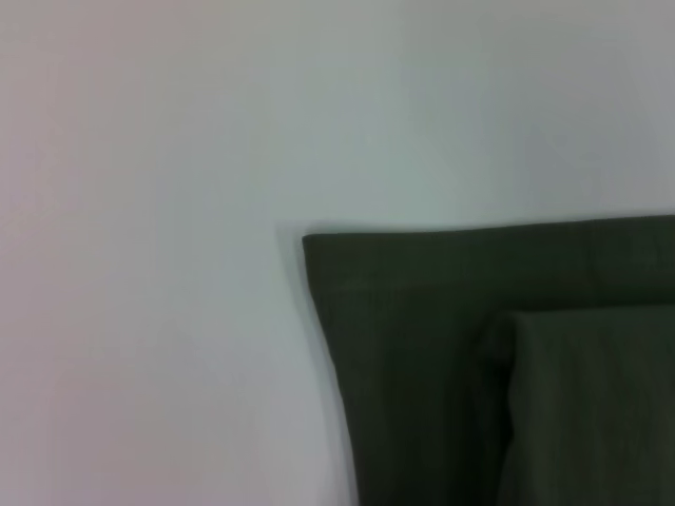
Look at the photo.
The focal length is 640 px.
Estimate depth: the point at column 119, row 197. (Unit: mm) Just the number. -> 197
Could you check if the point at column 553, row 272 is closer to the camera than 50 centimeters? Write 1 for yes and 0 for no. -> 1
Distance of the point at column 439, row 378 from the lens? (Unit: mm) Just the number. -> 205
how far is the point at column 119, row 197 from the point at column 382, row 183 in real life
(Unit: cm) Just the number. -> 8.6
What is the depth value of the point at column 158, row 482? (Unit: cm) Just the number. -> 17.6
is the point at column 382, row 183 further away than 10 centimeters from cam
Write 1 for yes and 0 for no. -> 1
